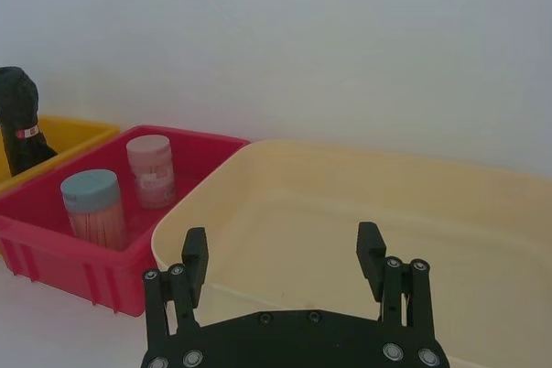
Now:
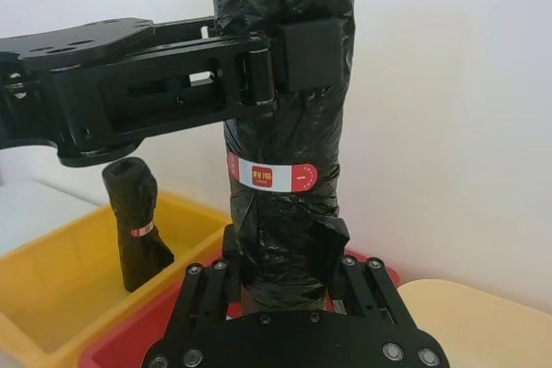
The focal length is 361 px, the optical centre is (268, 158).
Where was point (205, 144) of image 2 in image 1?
[83, 61]
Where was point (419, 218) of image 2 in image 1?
[260, 97]
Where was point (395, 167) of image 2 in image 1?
[238, 58]
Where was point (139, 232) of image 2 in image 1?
[24, 134]
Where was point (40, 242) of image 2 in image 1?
out of view
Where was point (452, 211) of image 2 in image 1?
[281, 86]
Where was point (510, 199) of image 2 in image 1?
[315, 69]
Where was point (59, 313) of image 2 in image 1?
out of view
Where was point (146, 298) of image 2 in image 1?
[34, 175]
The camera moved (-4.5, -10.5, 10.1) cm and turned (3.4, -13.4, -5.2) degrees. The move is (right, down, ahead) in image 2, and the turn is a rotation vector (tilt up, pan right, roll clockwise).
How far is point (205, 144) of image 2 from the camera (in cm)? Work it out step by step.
Match in image 1: (83, 61)
Lens distortion: small
With the camera's turn undone = (83, 61) rotated by (-3.4, 13.4, 5.2) degrees = (189, 79)
Shift in y = 79 - 144 = -65 px
Pixels from centre = 79 - 158 = -79 px
Depth = (focal length * move down - pixels from centre * move ahead) / shift = (361 * (-10.5) - (-79) * 10.1) / (-65) = (-3790.5 - (-797.9)) / (-65) = -2992.6 / (-65) = 46.0 cm
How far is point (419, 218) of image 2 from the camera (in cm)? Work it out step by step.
Match in image 1: (260, 97)
Lens distortion: small
With the camera's turn undone = (260, 97) rotated by (-3.4, 13.4, 5.2) degrees = (350, 121)
Shift in y = 121 - 218 = -97 px
Pixels from centre = 121 - 158 = -37 px
Depth = (focal length * move down - pixels from centre * move ahead) / shift = (361 * (-10.5) - (-37) * 10.1) / (-97) = (-3790.5 - (-373.7)) / (-97) = -3416.8 / (-97) = 35.2 cm
